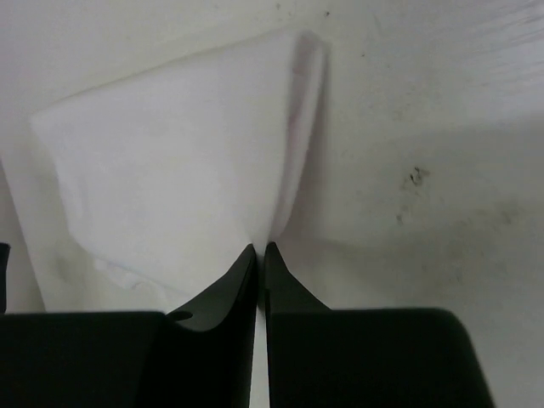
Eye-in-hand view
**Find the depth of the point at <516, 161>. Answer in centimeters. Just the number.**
10.5

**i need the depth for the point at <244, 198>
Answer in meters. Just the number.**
0.190

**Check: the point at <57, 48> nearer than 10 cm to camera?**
No

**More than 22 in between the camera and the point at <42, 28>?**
No

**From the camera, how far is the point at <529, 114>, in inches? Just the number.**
4.0

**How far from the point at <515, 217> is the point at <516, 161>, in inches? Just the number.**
0.7

